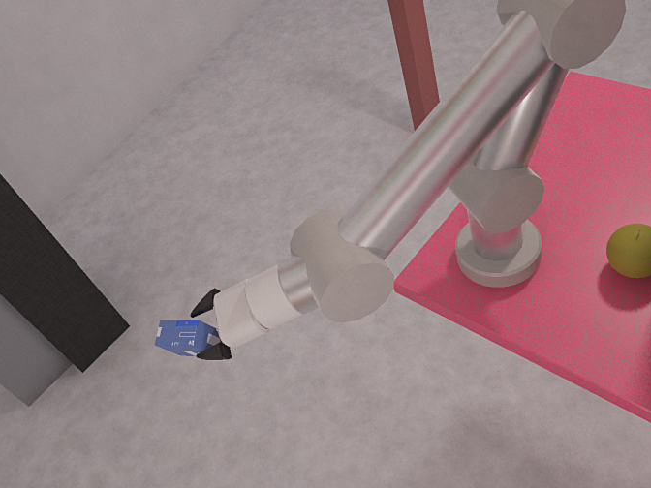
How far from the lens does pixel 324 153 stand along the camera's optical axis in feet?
9.249

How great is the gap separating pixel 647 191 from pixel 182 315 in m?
1.736

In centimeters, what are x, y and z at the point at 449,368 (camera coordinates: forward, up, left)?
(203.6, -37.5, -37.2)

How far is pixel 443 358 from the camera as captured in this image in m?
2.062

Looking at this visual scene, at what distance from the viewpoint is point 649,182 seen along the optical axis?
1109 millimetres

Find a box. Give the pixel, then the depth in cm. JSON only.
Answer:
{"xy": [186, 336], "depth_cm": 89.9}

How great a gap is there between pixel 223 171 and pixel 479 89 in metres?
2.214

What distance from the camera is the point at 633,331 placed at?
3.117 feet

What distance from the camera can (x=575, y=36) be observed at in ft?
2.545

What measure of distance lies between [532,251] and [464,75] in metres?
0.342

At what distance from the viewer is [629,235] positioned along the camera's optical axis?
0.966m

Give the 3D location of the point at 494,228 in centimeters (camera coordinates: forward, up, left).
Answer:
(95.0, 2.1, -23.7)

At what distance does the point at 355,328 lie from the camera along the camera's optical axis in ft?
7.264

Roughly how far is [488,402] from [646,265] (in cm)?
106.8

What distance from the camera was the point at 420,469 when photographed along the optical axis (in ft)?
6.106
